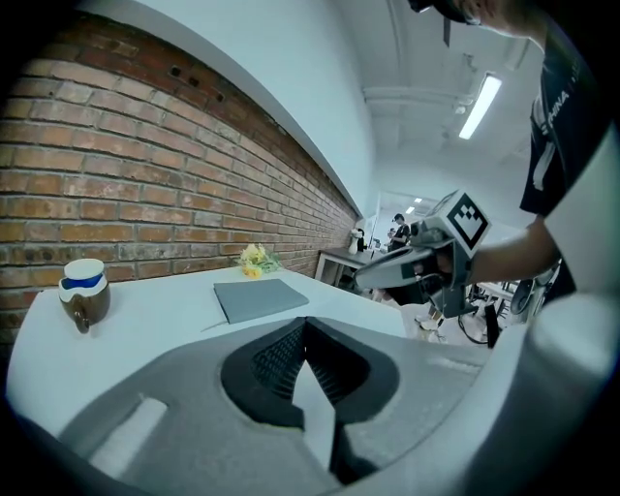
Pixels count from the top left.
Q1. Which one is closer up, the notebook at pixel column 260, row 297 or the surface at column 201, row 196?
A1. The notebook at pixel column 260, row 297.

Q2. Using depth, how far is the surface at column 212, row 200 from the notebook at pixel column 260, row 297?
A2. 40.8 cm.

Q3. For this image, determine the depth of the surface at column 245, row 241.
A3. 67.9 cm.

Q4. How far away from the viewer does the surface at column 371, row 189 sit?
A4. 295.3 cm.

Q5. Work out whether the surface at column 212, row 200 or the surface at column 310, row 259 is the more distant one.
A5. The surface at column 310, row 259.

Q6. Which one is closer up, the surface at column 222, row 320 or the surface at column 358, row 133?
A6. The surface at column 222, row 320.

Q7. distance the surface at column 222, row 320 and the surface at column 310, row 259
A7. 117.6 cm.

